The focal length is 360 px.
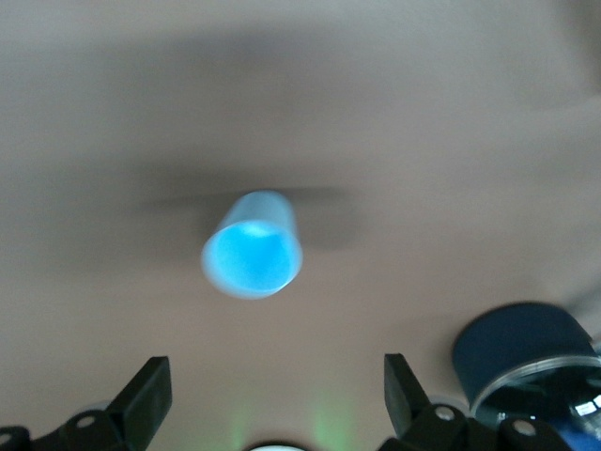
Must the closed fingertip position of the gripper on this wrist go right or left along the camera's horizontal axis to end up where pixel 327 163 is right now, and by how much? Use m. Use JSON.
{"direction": "right", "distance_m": 0.034}

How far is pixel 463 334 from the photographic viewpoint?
452mm

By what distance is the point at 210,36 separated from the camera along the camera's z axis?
11.53 inches

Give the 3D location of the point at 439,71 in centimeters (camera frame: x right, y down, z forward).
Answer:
(11.4, -13.0, 30.2)

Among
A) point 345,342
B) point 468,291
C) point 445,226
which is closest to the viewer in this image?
point 445,226

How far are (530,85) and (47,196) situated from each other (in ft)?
1.55

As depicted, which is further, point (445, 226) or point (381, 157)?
point (445, 226)

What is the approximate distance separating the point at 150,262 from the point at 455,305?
36.3 centimetres

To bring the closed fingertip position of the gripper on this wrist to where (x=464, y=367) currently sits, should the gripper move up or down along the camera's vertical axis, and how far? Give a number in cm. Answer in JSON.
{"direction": "down", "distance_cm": 10.9}

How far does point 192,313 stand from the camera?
1.486 feet

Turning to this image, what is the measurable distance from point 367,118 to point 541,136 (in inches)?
6.30

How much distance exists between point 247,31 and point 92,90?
14.8 centimetres

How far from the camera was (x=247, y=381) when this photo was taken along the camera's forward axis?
518 mm

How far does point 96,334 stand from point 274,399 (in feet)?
0.87

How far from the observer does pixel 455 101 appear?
1.031 ft

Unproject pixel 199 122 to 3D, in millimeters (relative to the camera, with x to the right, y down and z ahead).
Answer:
(-94, -95, 330)

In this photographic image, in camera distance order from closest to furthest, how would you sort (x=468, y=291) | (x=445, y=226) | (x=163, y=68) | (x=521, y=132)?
(x=163, y=68) < (x=521, y=132) < (x=445, y=226) < (x=468, y=291)

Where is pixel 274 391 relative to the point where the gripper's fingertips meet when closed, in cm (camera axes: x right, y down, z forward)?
(-3.0, 18.1, 36.6)

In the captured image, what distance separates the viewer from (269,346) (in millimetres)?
480

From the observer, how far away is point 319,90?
1.026ft

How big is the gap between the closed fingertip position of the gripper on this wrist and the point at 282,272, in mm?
168

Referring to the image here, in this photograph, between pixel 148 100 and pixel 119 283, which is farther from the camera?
pixel 119 283

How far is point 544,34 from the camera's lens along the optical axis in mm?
286

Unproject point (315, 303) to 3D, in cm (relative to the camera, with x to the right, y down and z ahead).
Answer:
(1.5, 9.3, 44.0)

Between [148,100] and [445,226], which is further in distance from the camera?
[445,226]

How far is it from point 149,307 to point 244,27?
0.34 m

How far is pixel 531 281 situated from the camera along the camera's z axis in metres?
0.41
